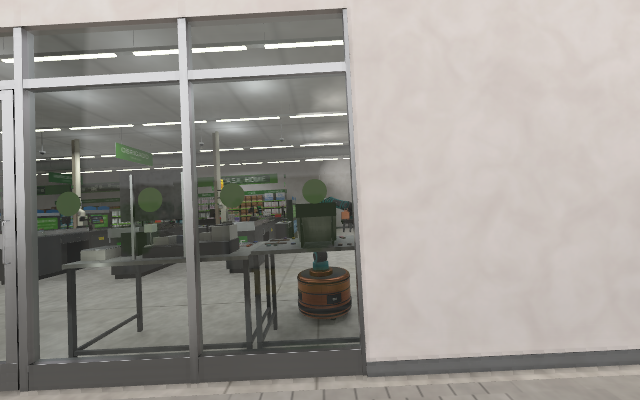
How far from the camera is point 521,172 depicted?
5.729ft

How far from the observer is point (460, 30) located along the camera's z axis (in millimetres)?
1777

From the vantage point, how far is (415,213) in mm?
1744

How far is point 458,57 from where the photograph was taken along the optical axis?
177.2 cm

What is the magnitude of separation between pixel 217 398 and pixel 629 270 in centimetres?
290.2

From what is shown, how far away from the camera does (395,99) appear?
1.77 meters

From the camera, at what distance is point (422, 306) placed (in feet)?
5.66

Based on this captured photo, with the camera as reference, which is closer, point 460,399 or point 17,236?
point 460,399

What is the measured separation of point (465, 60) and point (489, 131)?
0.53 m

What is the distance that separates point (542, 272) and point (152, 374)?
2807mm

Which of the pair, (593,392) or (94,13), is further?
(94,13)

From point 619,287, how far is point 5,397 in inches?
168.15

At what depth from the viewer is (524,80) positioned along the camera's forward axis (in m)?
1.76

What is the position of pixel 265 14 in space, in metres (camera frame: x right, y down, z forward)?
(-0.396, -1.347, 1.810)

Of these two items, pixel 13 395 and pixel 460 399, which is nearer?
pixel 460 399

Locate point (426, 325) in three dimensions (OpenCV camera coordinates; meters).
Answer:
(0.736, 0.868, 1.723)

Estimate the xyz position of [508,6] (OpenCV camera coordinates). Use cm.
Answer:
(134.6, -138.2, 177.9)

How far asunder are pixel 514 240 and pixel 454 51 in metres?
1.40

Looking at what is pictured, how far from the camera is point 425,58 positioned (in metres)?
1.77

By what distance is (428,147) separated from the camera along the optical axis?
1756 mm

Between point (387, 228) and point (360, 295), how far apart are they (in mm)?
505
